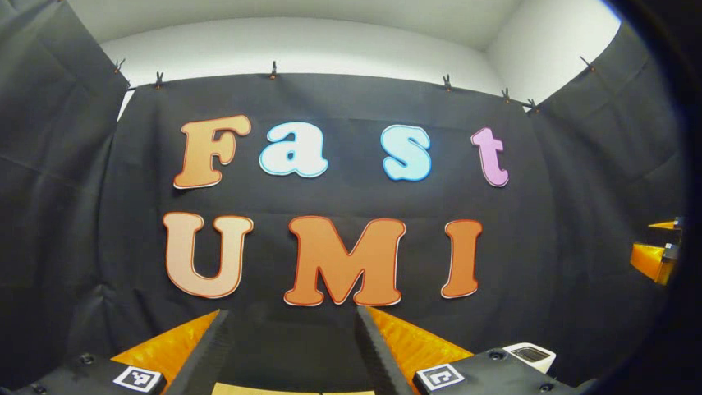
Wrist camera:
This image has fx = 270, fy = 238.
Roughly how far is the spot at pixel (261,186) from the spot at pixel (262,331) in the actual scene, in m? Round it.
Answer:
0.52
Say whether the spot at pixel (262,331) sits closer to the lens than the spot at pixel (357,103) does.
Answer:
yes
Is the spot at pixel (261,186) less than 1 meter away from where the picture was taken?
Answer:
yes
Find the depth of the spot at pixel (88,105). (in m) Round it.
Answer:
0.56
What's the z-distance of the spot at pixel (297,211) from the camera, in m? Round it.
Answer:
0.78
